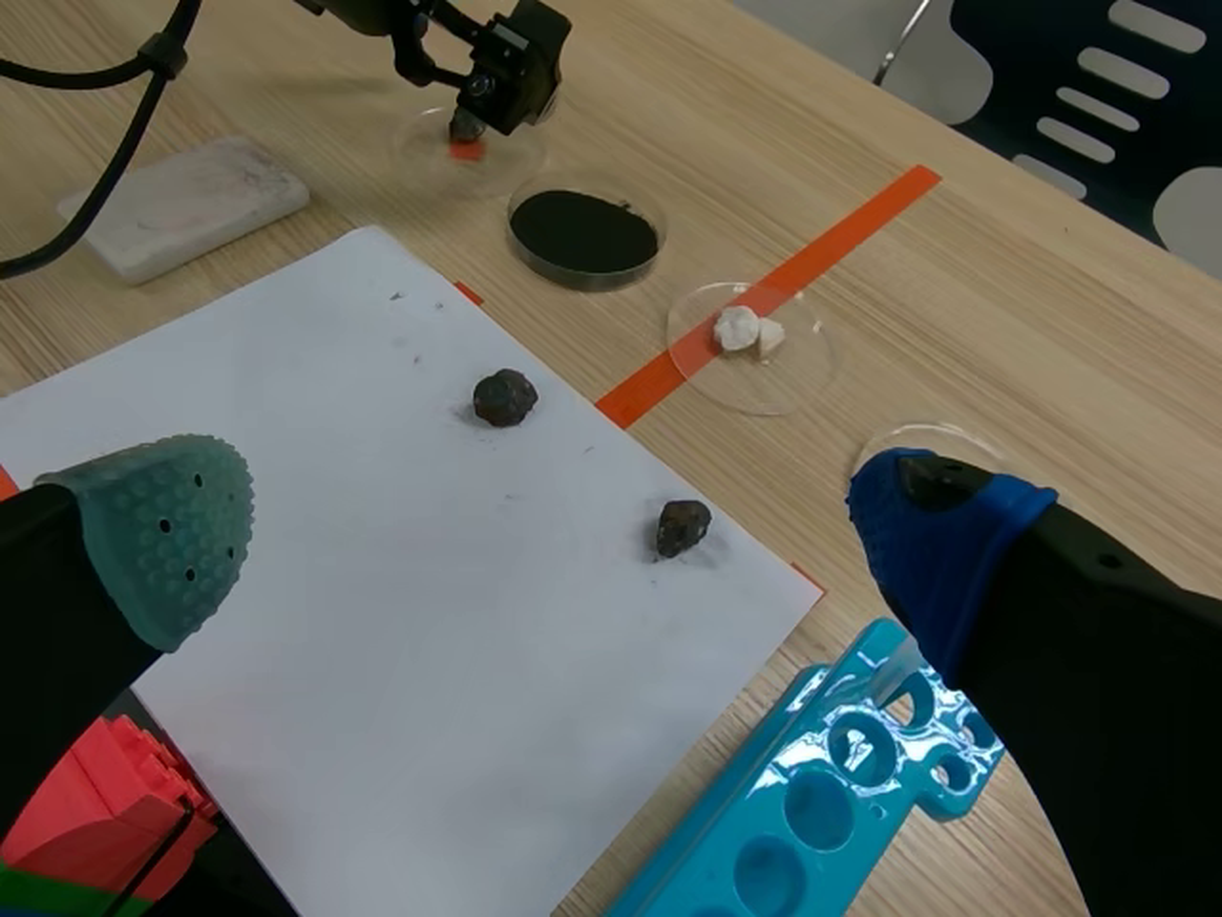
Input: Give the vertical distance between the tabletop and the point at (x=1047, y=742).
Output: Its height is 20.1 cm.
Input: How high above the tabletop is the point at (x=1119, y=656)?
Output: Its height is 21.7 cm.
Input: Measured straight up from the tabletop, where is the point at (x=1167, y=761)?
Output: It's 21.6 cm up.
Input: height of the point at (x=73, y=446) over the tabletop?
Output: Its height is 0.0 cm.
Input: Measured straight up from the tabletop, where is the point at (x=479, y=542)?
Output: Its height is 0.0 cm.
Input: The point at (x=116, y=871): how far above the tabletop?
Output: Its height is 2.7 cm.
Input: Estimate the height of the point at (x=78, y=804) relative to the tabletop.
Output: It's 5.6 cm up.
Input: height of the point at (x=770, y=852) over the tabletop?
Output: Its height is 3.2 cm.
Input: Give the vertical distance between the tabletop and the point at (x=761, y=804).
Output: Its height is 3.3 cm.
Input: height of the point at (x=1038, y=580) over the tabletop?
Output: It's 21.2 cm up.
